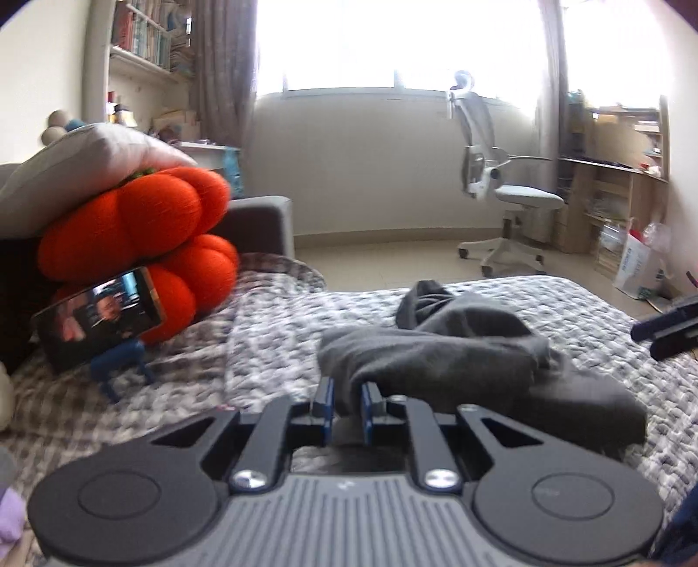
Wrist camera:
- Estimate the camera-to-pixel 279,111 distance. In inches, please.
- 72.7 inches or so.
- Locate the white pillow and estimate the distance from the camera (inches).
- 83,170, 11.5 inches
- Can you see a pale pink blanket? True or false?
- False
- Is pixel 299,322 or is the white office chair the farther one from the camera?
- The white office chair lies farther out.
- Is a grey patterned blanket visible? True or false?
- True
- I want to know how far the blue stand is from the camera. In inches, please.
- Approximately 11.8 inches.
